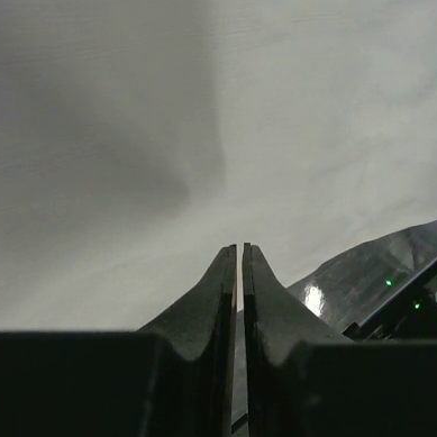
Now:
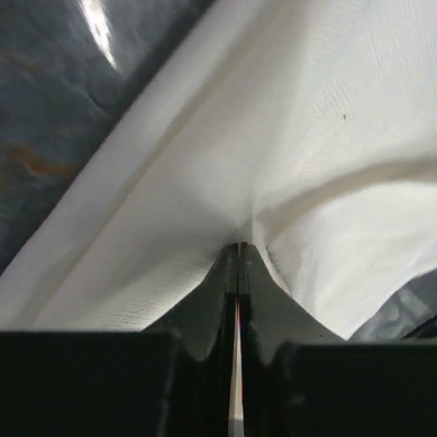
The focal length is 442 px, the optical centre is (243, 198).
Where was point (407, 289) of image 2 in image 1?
hidden
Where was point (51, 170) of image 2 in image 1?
out of view
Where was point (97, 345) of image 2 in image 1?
on the gripper
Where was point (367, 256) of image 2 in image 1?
hidden
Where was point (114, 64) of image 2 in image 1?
out of view
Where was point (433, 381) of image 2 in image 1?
on the gripper
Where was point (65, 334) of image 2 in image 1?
on the gripper
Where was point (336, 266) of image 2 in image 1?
hidden
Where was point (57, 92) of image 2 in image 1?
out of view
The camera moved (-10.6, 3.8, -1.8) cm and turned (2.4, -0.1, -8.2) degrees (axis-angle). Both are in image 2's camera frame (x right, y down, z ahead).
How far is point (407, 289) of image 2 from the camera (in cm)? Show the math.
In image 1: hidden, so can't triangulate
Estimated depth: about 31.4 cm
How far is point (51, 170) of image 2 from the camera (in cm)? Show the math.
In image 1: out of view, so can't triangulate
Estimated depth: about 9.5 cm
